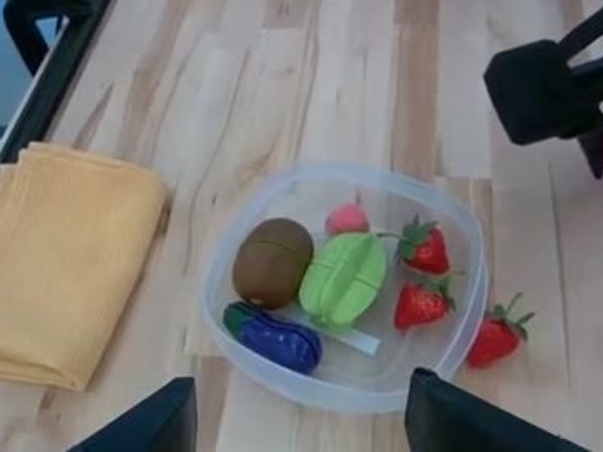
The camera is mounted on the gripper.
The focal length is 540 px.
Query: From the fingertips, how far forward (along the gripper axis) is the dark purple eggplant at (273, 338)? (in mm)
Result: 219 millimeters.
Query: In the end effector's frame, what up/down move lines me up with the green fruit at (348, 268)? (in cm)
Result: The TCP, moving up or down in the end effector's frame to center on the green fruit at (348, 268), needs to go 4.2 centimeters down.
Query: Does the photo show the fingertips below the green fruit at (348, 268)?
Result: Yes.
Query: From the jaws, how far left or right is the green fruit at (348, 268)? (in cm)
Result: 5.4 centimeters right to line up with the green fruit at (348, 268).
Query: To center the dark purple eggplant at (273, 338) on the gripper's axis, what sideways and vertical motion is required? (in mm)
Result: To line the gripper up with the dark purple eggplant at (273, 338) in its own frame, it should move 5 millimeters right and 82 millimeters down.
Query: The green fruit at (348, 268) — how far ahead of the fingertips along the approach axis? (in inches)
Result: That'd be 9.5 inches.
